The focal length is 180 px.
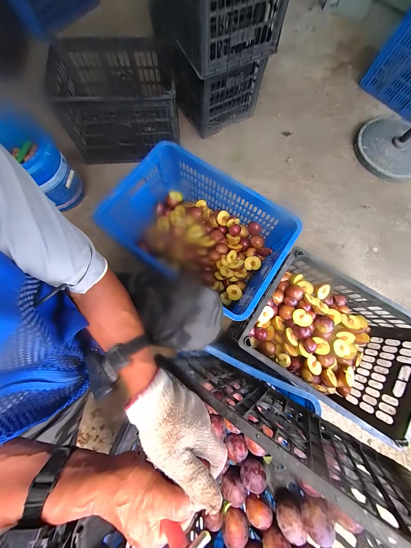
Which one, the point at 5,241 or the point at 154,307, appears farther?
the point at 154,307

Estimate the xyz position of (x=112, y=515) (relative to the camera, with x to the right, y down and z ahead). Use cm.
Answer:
(-10.3, 26.9, 19.8)

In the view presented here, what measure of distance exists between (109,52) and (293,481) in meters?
1.510

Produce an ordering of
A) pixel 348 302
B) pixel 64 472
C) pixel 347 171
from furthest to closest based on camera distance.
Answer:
1. pixel 347 171
2. pixel 348 302
3. pixel 64 472

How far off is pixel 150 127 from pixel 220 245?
57.7cm

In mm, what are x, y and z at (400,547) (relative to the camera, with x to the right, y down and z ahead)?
(188, 265, 173)

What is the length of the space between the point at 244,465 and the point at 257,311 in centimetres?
35.4

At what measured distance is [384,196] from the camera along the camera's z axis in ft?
3.371

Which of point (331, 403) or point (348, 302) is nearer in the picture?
point (331, 403)

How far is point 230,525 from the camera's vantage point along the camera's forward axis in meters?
0.385

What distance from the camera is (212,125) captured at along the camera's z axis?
1019 mm

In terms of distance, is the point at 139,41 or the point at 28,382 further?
the point at 139,41

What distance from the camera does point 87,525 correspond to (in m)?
0.323

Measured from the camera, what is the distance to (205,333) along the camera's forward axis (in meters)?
0.285

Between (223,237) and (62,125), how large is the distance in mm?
834

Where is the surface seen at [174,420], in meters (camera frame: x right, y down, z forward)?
(-0.041, 0.191, 0.233)

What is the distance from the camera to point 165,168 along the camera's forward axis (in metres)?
0.666

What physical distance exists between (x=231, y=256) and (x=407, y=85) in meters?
1.592

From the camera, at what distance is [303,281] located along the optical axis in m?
0.651

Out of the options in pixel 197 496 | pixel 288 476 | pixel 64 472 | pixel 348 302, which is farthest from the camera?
pixel 348 302

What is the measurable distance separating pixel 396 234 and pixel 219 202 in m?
0.972

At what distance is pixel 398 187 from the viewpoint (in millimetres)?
1041

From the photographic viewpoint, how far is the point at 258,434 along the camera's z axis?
25.4cm
